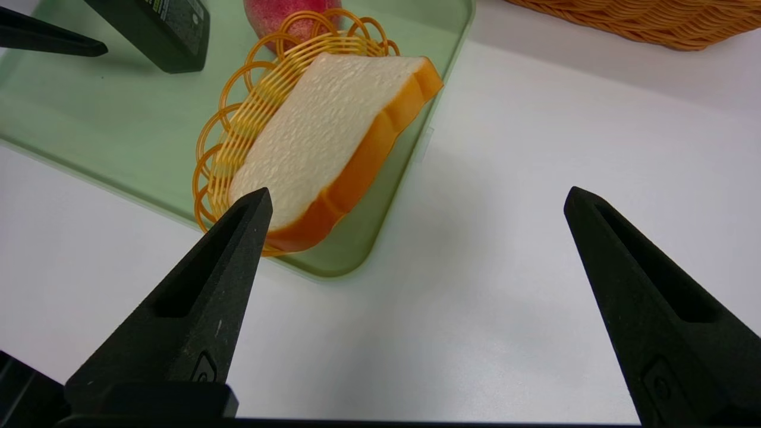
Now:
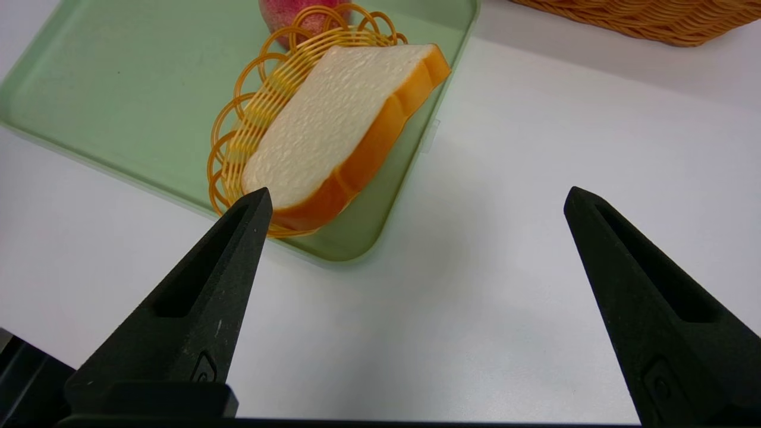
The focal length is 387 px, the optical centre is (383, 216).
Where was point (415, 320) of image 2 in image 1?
[408, 336]
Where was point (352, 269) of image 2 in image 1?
[344, 283]
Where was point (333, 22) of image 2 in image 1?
[322, 28]
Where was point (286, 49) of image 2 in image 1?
[274, 56]
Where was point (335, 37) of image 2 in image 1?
[324, 42]
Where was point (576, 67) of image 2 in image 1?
[575, 72]
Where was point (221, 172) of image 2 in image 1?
[207, 188]
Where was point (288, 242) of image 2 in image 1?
[281, 258]
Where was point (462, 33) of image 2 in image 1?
[457, 37]
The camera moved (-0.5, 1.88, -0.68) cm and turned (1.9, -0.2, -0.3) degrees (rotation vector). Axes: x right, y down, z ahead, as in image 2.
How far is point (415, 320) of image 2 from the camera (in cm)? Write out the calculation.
Match in image 1: (408, 336)
Lens distortion: small
Corrected for the turn = (408, 336) rotated by (-1.9, 0.2, 0.3) degrees = (409, 350)
Parallax in y = 350 − 320 = 30 px
Pixels from centre = 350 − 216 = 134 px
Depth = (focal length × move down − pixels from centre × move ahead) ÷ parallax = (387 × 1.88 − 134 × (-0.68)) ÷ 30 = (727.56 − (-91.12)) ÷ 30 = 818.68 ÷ 30 = 27.3 cm
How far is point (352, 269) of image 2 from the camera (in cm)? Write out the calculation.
Match in image 1: (344, 283)
Lens distortion: small
Corrected for the turn = (344, 283) rotated by (-1.9, 0.2, 0.3) degrees = (345, 296)
Parallax in y = 296 − 269 = 27 px
Pixels from centre = 296 − 216 = 80 px
Depth = (focal length × move down − pixels from centre × move ahead) ÷ parallax = (387 × 1.88 − 80 × (-0.68)) ÷ 27 = (727.56 − (-54.4)) ÷ 27 = 781.96 ÷ 27 = 29.0 cm
